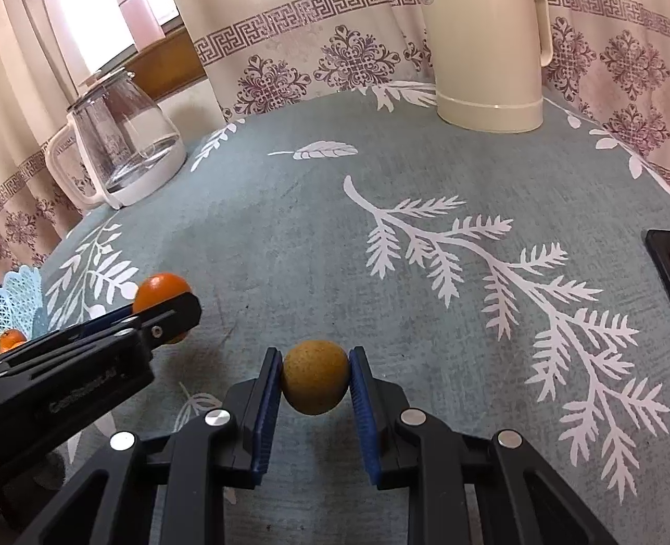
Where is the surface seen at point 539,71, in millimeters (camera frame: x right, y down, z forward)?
(211, -202, 228)

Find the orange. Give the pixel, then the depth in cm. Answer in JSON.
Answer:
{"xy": [160, 292], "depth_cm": 15.4}

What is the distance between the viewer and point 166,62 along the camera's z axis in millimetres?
459

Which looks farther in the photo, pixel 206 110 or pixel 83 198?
pixel 206 110

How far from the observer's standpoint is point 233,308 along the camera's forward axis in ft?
0.630

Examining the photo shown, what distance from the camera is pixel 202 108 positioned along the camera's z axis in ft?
1.780

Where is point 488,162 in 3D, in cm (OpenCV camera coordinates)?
(12.5, -8.8, 22.7)

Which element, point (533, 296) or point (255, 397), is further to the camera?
point (533, 296)

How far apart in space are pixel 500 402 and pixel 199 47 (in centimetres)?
57.4

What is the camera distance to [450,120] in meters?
0.299

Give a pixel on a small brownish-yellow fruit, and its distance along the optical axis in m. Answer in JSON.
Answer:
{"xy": [315, 376], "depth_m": 0.107}

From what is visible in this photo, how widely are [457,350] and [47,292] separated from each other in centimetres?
45.3

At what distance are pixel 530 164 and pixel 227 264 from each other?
0.251 metres

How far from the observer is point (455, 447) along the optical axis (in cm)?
6.5

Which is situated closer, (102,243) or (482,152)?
(482,152)

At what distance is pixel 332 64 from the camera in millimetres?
461

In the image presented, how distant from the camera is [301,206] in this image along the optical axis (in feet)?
0.799

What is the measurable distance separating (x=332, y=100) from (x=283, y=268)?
33.1cm

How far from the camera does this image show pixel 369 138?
0.988ft
